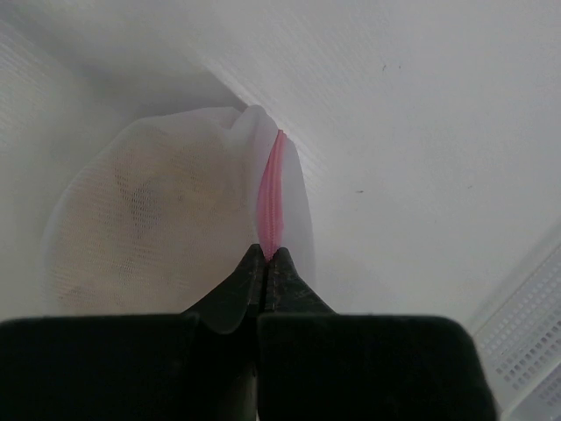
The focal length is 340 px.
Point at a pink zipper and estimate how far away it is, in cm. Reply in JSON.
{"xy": [269, 197], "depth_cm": 15.9}
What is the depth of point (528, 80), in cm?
32.1
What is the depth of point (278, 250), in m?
0.134
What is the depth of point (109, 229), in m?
0.226
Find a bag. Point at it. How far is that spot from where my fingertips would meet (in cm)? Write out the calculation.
Where the fingertips would meet: at (269, 252), depth ≈ 14.9 cm
Bag: at (160, 217), depth ≈ 23.4 cm
Ahead = object depth - fingertip depth = 23.4 - 14.9 = 8.5 cm
Right of the fingertips ≈ -7.8 cm
Down from the fingertips ≈ -1.5 cm
Straight-line distance = sqrt(ahead^2 + right^2 + down^2) = sqrt(8.5^2 + (-7.8)^2 + (-1.5)^2) = 11.6 cm
